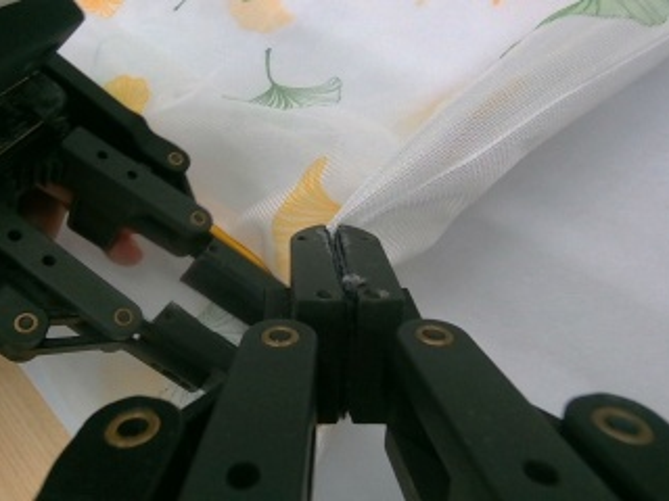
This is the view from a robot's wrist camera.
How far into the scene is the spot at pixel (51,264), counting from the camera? I'd say 0.118m.
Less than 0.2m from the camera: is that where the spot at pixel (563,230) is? yes
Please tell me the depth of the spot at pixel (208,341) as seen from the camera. Depth: 0.137m.
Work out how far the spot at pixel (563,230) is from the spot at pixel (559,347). My estimate is 0.042m.
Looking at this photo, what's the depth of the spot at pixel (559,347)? Roughly 0.153m from the viewpoint.
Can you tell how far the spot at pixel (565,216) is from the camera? Looks like 0.169m.
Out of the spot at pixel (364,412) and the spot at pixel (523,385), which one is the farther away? The spot at pixel (523,385) is the more distant one.
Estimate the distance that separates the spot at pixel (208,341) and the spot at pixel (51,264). It's about 0.049m.
